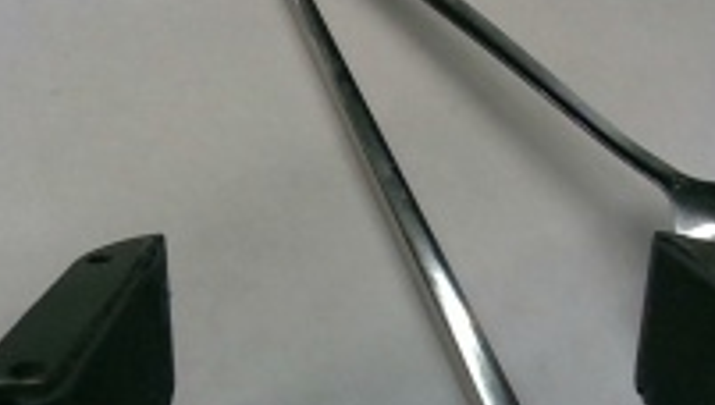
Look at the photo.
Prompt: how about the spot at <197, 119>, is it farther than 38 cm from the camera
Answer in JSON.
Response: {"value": false}

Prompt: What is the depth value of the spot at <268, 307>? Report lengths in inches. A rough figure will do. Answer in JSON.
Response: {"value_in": 5}

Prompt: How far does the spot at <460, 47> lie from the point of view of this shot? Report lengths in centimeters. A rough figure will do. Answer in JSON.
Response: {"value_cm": 18}

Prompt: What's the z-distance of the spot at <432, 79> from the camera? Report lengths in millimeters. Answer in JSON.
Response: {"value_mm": 170}

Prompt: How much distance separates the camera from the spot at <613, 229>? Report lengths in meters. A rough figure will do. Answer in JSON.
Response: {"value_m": 0.15}

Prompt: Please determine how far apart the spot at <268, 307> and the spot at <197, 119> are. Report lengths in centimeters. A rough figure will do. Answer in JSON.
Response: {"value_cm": 5}

